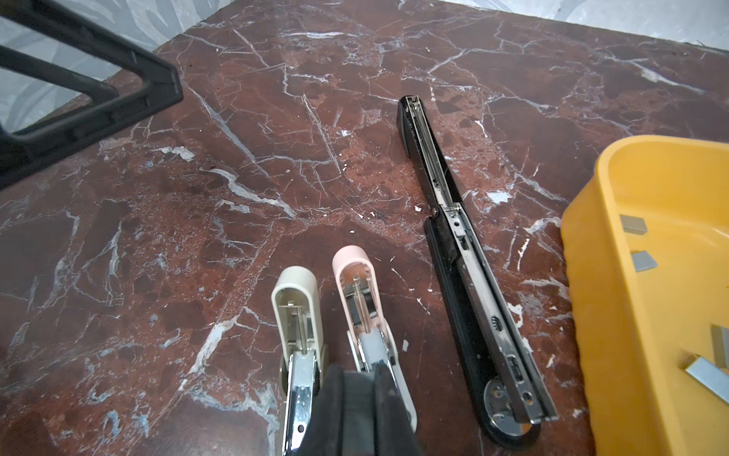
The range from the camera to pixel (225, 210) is 9.8 inches.
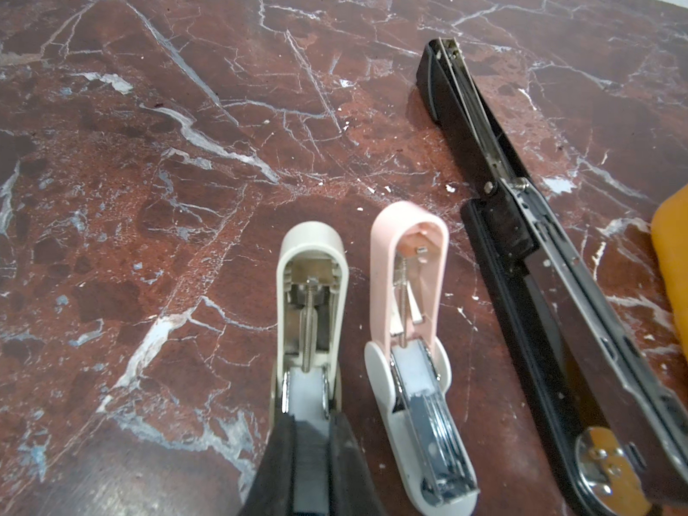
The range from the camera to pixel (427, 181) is 8.1 inches.
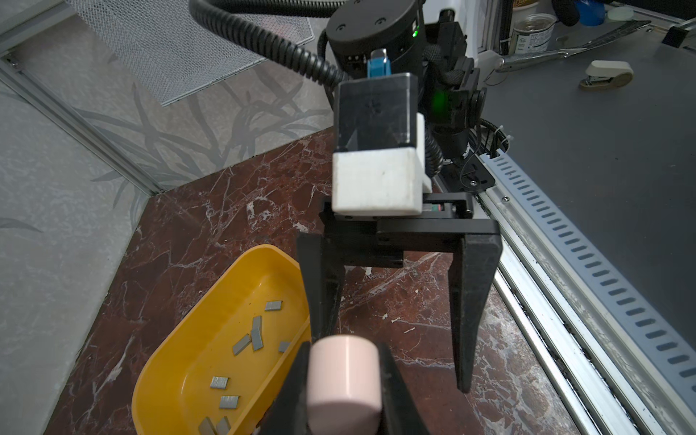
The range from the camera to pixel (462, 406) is 10.3 inches.
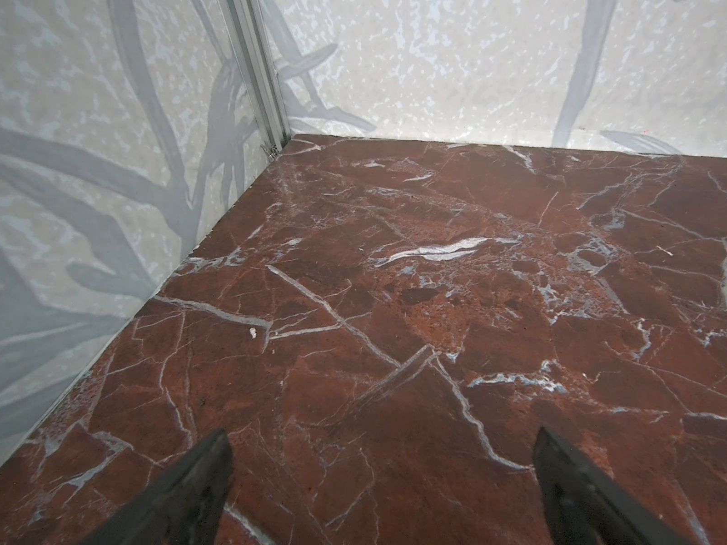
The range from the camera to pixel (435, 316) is 8.5 inches.
